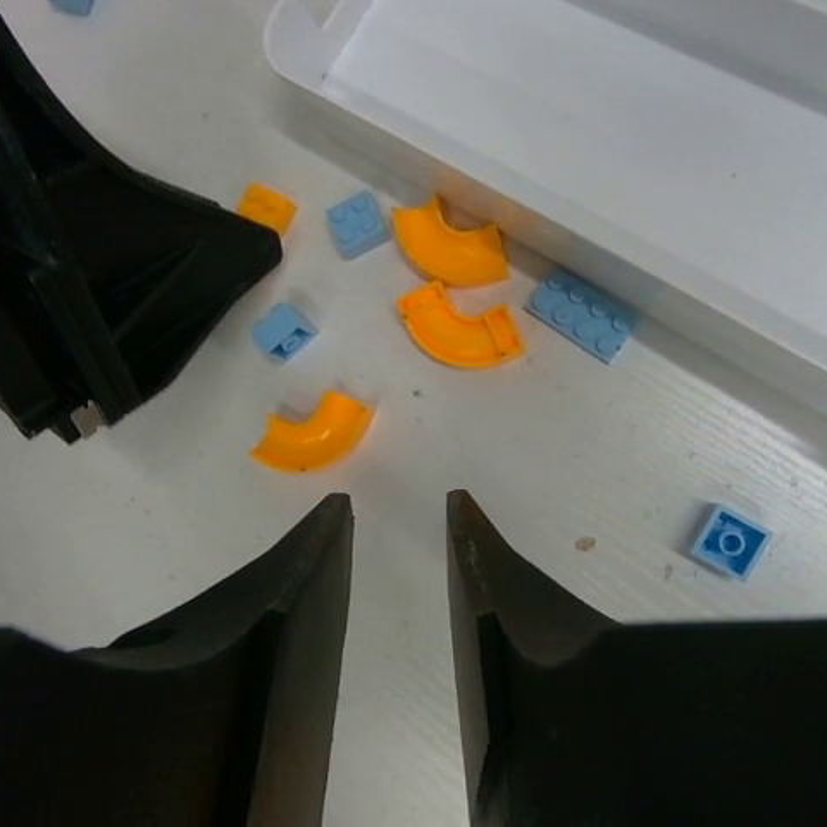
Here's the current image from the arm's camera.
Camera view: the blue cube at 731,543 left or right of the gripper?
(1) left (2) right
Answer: 2
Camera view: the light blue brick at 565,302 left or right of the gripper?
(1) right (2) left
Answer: 1
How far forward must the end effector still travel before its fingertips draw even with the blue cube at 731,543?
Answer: 11 millimetres
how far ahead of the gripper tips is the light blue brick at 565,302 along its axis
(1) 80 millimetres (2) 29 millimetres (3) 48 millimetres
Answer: 1
